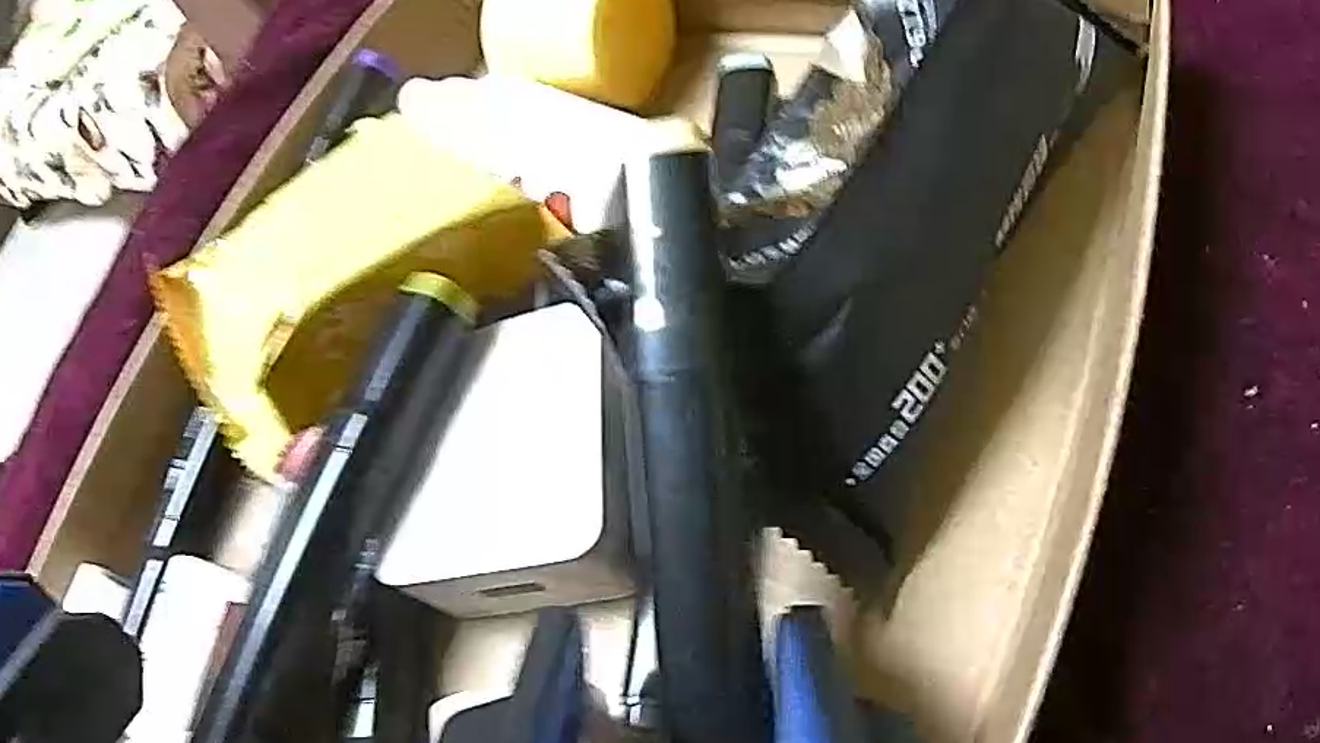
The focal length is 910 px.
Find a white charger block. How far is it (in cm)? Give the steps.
Location: (515, 462)
Endpoints: (491, 326), (511, 614)
Apparent size = √((511 - 491)² + (614 - 326)²) = 289 px
Real size ≈ 5.3 cm
Distance = focal length × real size / apparent size = 910 × 5.3 / 289 = 16.7 cm
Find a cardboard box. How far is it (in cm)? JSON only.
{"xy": [1070, 356], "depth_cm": 15.3}
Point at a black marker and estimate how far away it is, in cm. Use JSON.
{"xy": [689, 473], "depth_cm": 12.1}
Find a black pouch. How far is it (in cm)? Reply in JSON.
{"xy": [924, 209], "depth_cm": 13.3}
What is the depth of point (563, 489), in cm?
14.7
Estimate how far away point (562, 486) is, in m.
0.147
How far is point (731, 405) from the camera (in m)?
0.123
